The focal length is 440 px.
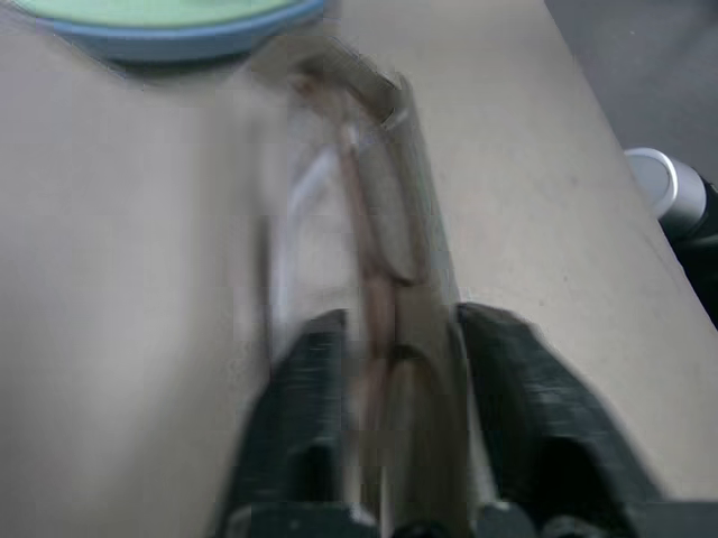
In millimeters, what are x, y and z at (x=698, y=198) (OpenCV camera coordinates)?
(254, -54, 327)

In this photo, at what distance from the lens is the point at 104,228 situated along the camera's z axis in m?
0.126

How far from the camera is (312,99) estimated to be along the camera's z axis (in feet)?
0.480

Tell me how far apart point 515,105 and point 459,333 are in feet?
0.395

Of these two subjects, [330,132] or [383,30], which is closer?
[330,132]

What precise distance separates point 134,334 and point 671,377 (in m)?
0.164

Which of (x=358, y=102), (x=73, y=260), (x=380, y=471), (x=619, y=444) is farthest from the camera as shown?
(x=358, y=102)

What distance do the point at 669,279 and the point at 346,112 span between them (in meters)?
0.129

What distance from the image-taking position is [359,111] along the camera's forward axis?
14.7 cm

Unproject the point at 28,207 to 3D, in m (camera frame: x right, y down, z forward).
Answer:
(-0.093, -0.018, 0.123)

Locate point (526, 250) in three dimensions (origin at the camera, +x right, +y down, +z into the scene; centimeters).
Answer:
(5.7, -0.7, 14.9)

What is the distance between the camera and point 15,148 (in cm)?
13.0

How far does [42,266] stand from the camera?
118 millimetres

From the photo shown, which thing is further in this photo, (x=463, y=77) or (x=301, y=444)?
(x=463, y=77)

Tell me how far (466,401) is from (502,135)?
0.371 feet

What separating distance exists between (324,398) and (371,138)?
3.89 inches

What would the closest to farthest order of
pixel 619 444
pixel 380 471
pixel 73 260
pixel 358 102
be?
pixel 619 444 < pixel 380 471 < pixel 73 260 < pixel 358 102

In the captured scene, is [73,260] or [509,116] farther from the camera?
[509,116]

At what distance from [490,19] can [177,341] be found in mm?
187

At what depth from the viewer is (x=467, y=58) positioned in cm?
18.1

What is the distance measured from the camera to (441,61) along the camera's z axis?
176 millimetres

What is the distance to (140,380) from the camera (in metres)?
0.111

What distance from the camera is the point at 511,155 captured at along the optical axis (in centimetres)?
16.5
